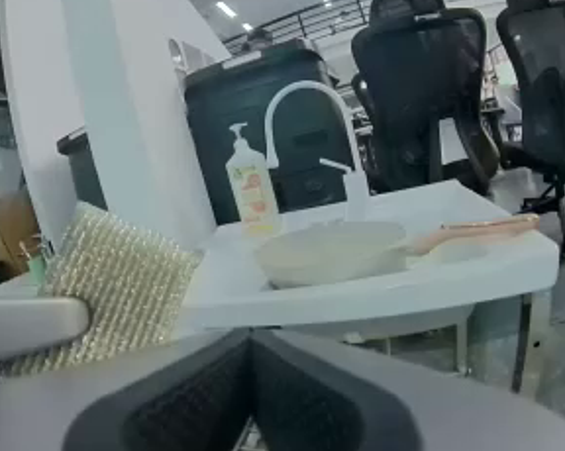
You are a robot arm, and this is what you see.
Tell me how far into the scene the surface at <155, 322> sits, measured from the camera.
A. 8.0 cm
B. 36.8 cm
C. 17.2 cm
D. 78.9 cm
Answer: C
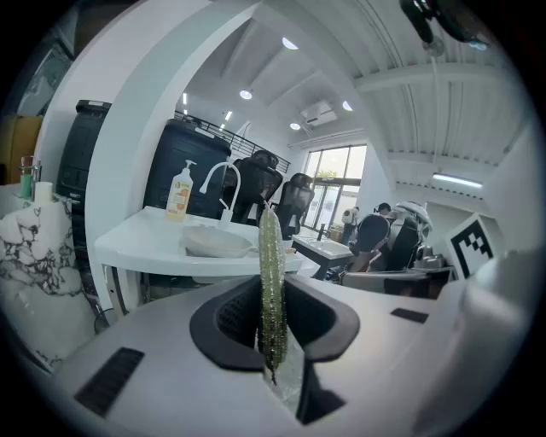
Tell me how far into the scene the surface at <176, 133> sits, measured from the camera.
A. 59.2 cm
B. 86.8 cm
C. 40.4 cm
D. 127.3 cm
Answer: A
